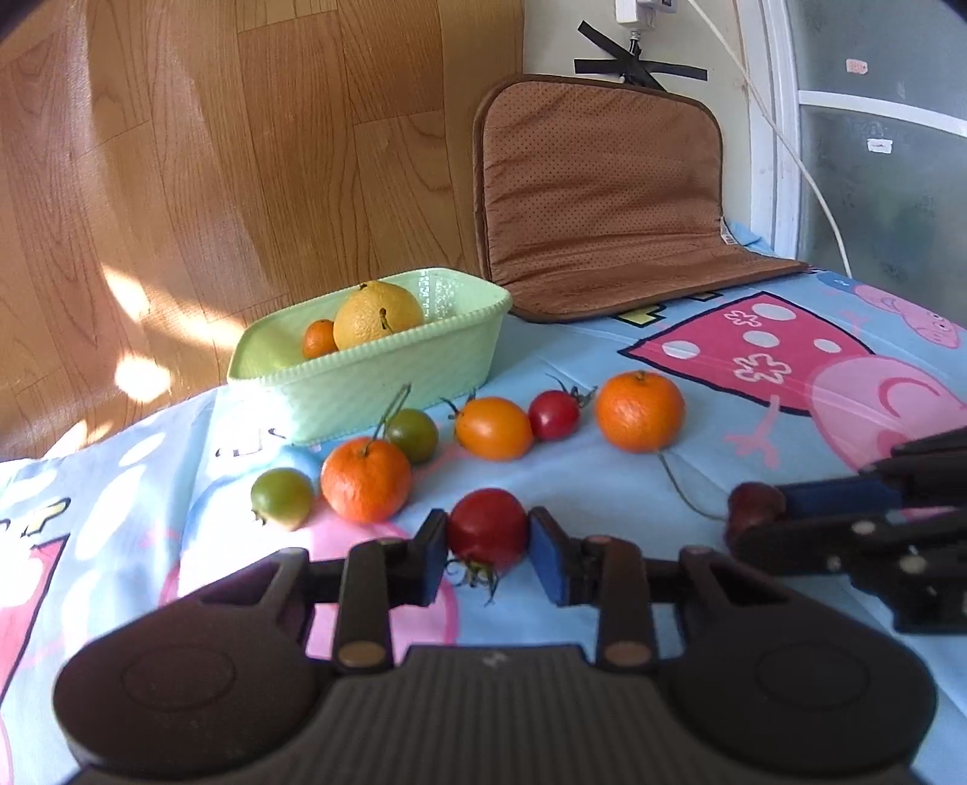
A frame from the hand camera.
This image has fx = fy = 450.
[request] If the image were displayed upside down on a monitor, which of the red tomato at (487, 529) or the lemon would a viewer see further down the screen?
[reply] the lemon
[request] To make the red tomato at (487, 529) as far from the camera as the lemon, which way would the red tomato at (487, 529) need to move, away from the camera or toward the camera?
[reply] away from the camera
[request] Starting a slow upward pan at the bottom of the picture, which would a viewer see before the other: the lemon or the red tomato at (487, 529)?
[reply] the red tomato
[request] Flicking between left and right images of a stereo camera here, which would appear to jump less: the lemon or the red tomato at (487, 529)?
[reply] the lemon
